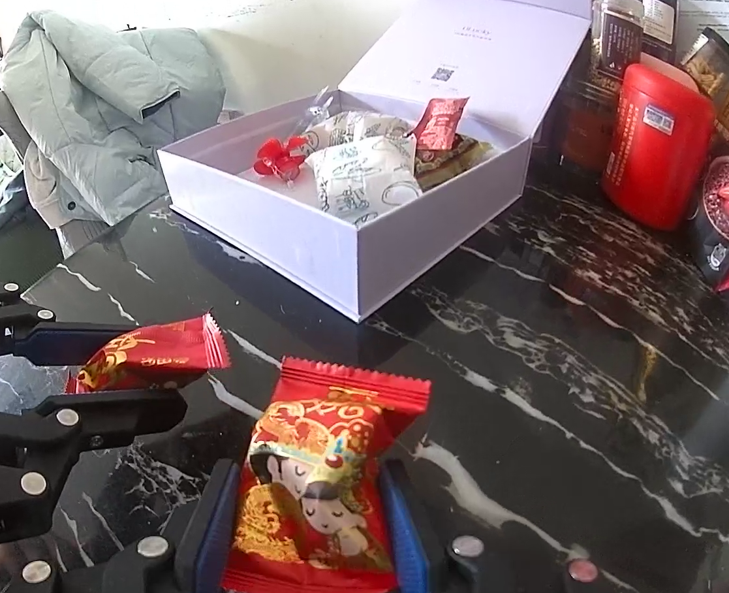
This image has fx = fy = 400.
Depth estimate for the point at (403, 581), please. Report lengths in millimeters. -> 76
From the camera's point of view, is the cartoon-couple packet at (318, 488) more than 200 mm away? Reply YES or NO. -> NO
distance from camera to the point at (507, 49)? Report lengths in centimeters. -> 34.4
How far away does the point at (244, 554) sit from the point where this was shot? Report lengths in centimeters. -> 8.7
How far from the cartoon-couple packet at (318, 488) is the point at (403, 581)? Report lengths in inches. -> 1.3
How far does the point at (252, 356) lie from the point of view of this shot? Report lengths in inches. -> 8.0
